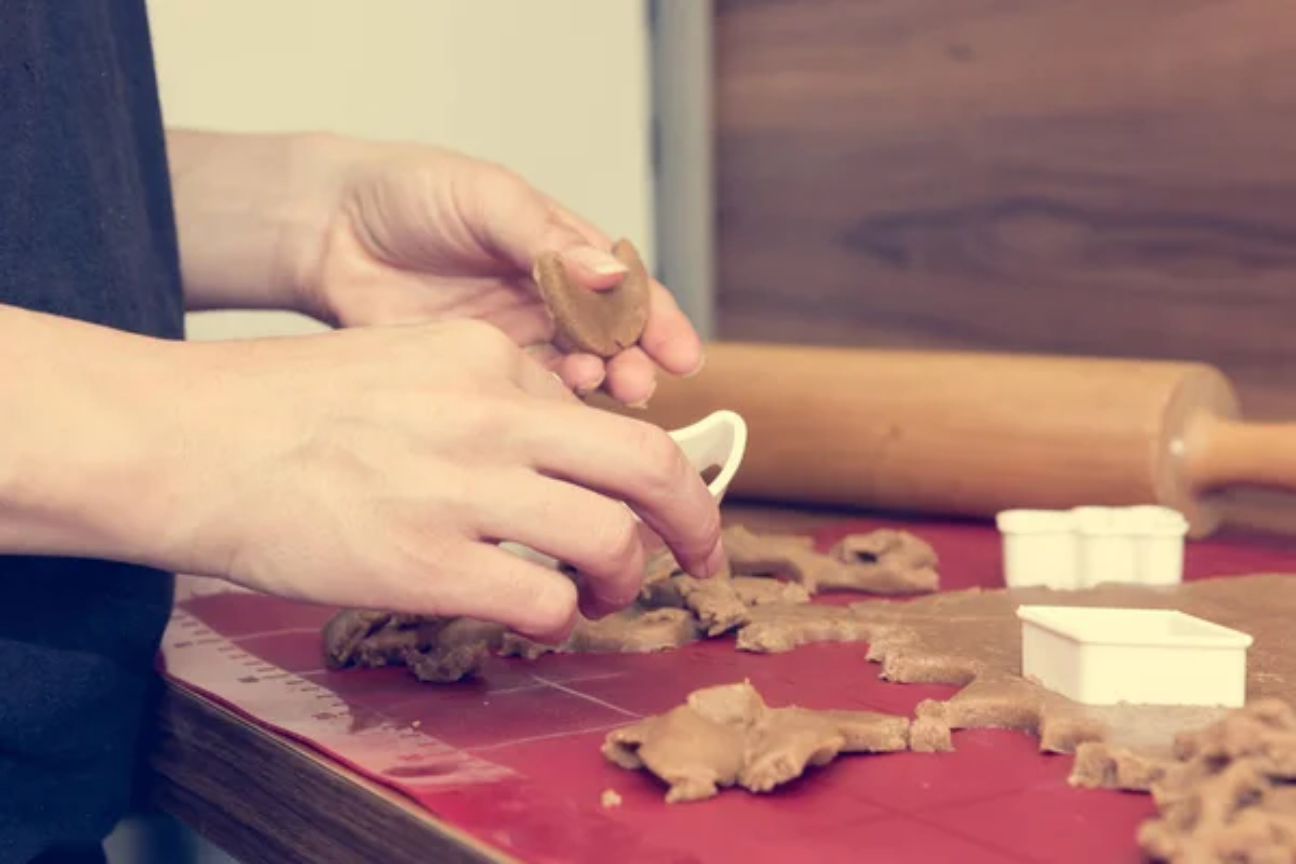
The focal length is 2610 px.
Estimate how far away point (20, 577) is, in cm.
61.4
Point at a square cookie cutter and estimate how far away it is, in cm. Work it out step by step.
Location: (1132, 655)
Edges: (1022, 642), (1245, 668)
Apparent size = sqrt((1245 - 1022)^2 + (668 - 642)^2) = 225 px
Actual size ≈ 4.8 cm
Depth = focal length * actual size / apparent size = 2610 * 4.8 / 225 = 55.7 cm
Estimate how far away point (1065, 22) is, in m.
0.905
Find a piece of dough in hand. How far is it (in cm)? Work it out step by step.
Location: (597, 307)
Edges: (541, 292), (646, 314)
Apparent size = sqrt((646 - 541)^2 + (314 - 292)^2) = 107 px
Actual size ≈ 2.8 cm
Depth = focal length * actual size / apparent size = 2610 * 2.8 / 107 = 68.3 cm
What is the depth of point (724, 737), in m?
0.540
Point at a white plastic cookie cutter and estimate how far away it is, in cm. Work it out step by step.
Location: (700, 454)
Edges: (521, 556), (746, 428)
Apparent size = sqrt((746 - 521)^2 + (556 - 428)^2) = 259 px
Actual size ≈ 6.6 cm
Depth = focal length * actual size / apparent size = 2610 * 6.6 / 259 = 66.5 cm
